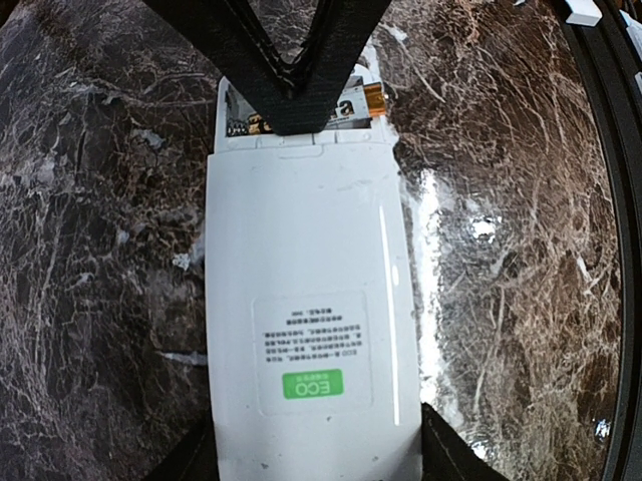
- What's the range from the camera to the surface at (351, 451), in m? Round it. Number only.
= 0.08
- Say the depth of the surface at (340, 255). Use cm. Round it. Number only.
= 9
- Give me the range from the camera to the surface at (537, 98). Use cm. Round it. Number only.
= 12
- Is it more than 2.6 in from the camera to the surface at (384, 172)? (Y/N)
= Y.
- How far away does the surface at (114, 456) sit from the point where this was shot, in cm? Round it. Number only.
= 9
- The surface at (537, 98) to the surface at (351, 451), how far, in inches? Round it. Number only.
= 6
